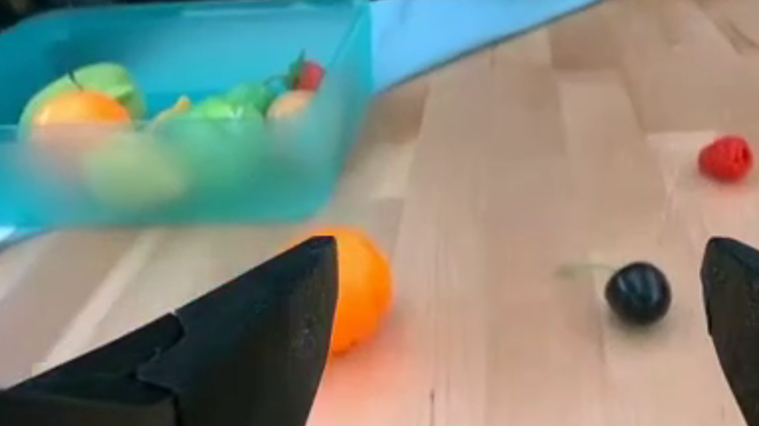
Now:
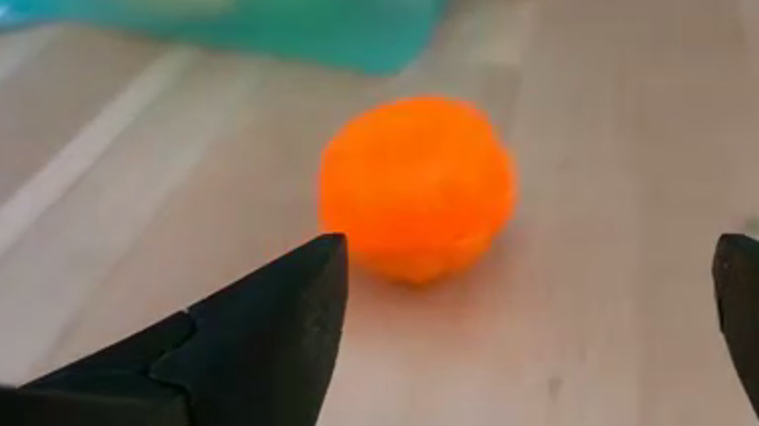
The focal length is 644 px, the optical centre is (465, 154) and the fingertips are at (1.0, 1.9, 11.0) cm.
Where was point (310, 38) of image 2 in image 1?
[247, 203]
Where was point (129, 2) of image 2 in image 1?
[108, 205]
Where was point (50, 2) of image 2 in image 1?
[45, 217]
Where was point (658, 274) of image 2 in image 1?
[503, 315]
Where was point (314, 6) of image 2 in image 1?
[246, 180]
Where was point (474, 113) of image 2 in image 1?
[367, 235]
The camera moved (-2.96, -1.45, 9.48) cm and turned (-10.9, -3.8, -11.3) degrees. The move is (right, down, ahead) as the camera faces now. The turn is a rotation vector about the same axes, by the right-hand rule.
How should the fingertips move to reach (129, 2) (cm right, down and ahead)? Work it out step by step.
Match in image 1: (108, 205)
Lens distortion: small
Without the rotation = (108, 205) rotated by (10.9, 3.8, 11.3) degrees = (167, 18)
Parallax in x = 167 - 129 = 38 px
Pixels from centre = 167 - 465 = -298 px
Depth = (focal length · move right - pixels from centre · move ahead) / parallax = (644 · (-2.96) - (-298) · 9.48) / 38 = (-1906.24 - (-2825.04)) / 38 = 918.8 / 38 = 24.2 cm
Right of the camera = (x - centre x) · depth / focal length = (129 - 465) · 24.2 / 644 = -12.6 cm
Down from the camera = (y - centre y) · depth / focal length = (2 - 154) · 24.2 / 644 = -5.7 cm
From the fingertips = (right, down, depth) - fingertips = (-12.6, -5.7, 24.2) - (1.0, 1.9, 11.0) = (-13.6, -7.6, 13.2) cm
If I closed now, would that point be between the fingertips? no
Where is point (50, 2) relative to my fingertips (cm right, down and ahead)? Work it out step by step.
Match in image 1: (45, 217)
Lens distortion: small
Without the rotation = (45, 217) rotated by (10.9, 3.8, 11.3) degrees = (107, 18)
Parallax in x = 107 - 50 = 57 px
Pixels from centre = 107 - 465 = -358 px
Depth = (focal length · move right - pixels from centre · move ahead) / parallax = (644 · (-2.96) - (-358) · 9.48) / 57 = (-1906.24 - (-3393.84)) / 57 = 1487.6 / 57 = 26.1 cm
Right of the camera ≈ -17.1 cm
Down from the camera ≈ -6.2 cm
From the fingertips = (right, down, depth) - fingertips = (-17.1, -6.2, 26.1) - (1.0, 1.9, 11.0) = (-18.1, -8.1, 15.1) cm
If I closed now, would that point be between the fingertips? no
